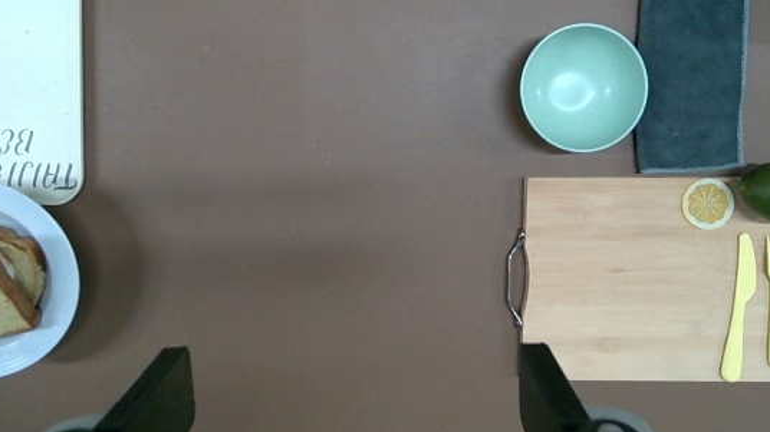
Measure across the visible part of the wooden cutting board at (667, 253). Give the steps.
True size ≈ 23.5 cm
Endpoints: (666, 379), (668, 176)
Size in pixels = √((668 − 666)² + (379 − 176)²) = 203 px
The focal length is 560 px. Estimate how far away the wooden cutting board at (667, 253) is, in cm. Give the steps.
Distance = focal length × true size ÷ size in pixels = 560 × 23.5 ÷ 203 = 64.8 cm
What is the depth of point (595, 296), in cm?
63.1
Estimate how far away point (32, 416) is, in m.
0.658
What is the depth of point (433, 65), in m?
0.621
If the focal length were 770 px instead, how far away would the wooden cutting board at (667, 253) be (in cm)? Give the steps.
Distance = focal length × true size ÷ size in pixels = 770 × 23.5 ÷ 203 = 89.1 cm
